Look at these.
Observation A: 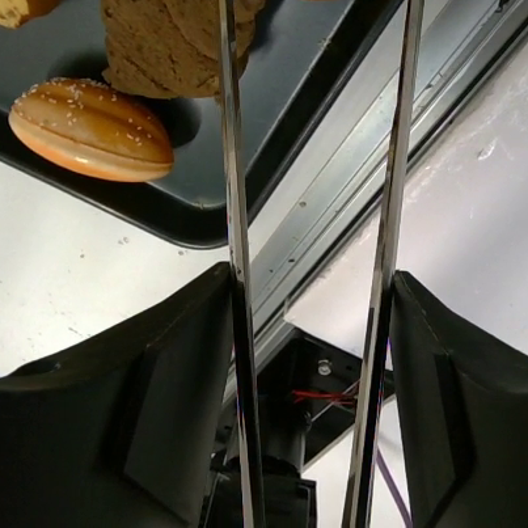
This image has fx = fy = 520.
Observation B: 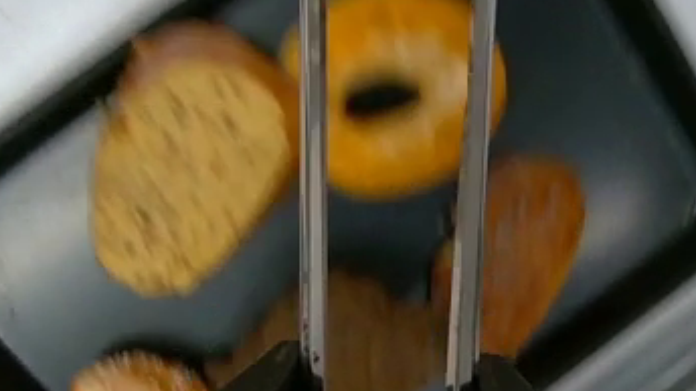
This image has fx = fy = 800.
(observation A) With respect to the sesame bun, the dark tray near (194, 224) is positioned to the right in the frame.
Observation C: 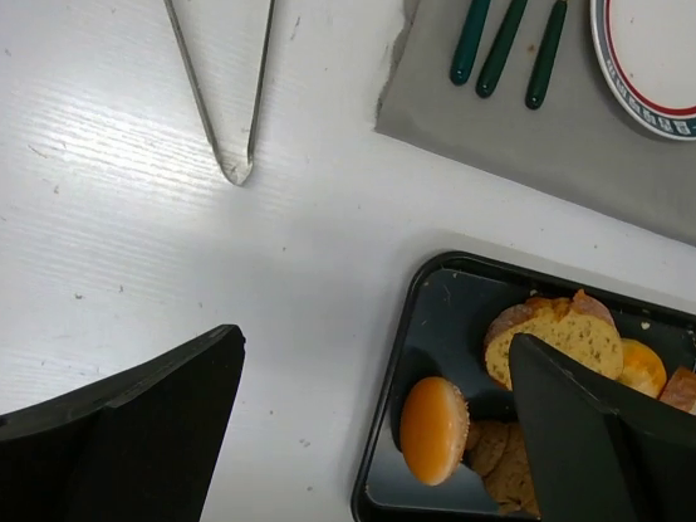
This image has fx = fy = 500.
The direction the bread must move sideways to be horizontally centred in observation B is right.
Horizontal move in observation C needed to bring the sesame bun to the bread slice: right.
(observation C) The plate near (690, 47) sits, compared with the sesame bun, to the right in the photo.
